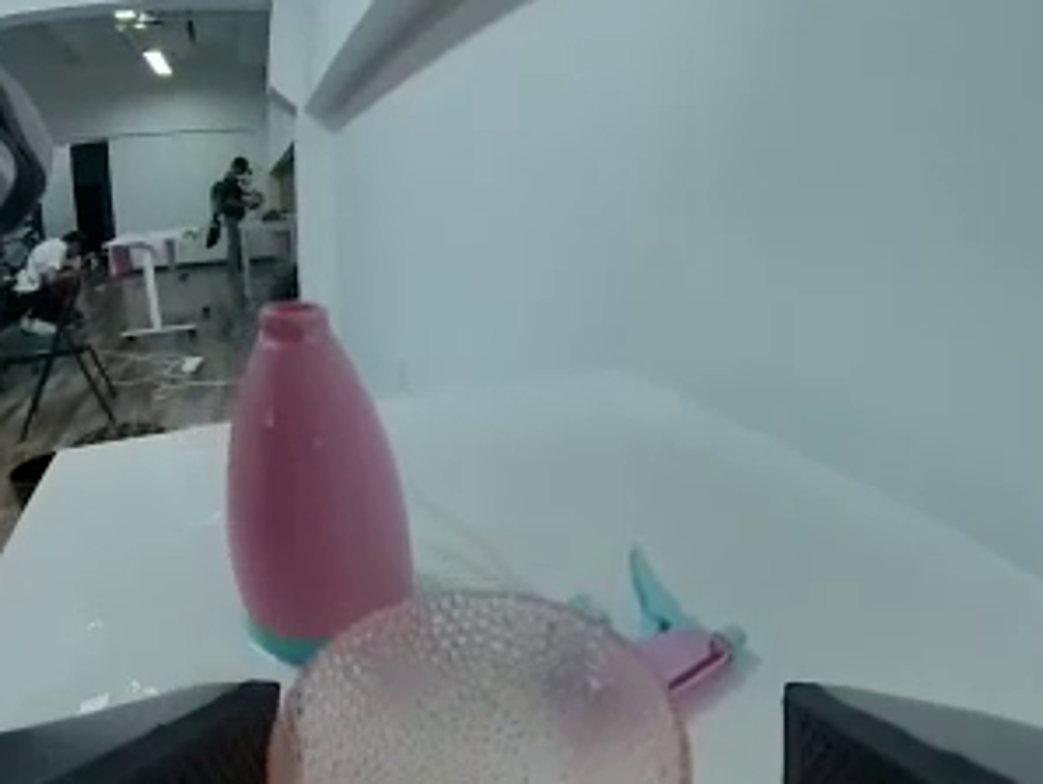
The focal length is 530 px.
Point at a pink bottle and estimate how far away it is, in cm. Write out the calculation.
Location: (313, 495)
Edge pixels: (230, 493), (392, 464)
Size in the image = √((392 − 230)² + (493 − 464)²) = 165 px
Actual size ≈ 6.8 cm
Depth = focal length × actual size ÷ size in the image = 530 × 6.8 ÷ 165 = 21.8 cm
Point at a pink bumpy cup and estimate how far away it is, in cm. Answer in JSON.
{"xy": [477, 761], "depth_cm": 9.6}
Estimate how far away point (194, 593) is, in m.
0.266
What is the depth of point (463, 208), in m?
1.213
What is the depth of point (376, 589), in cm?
22.5
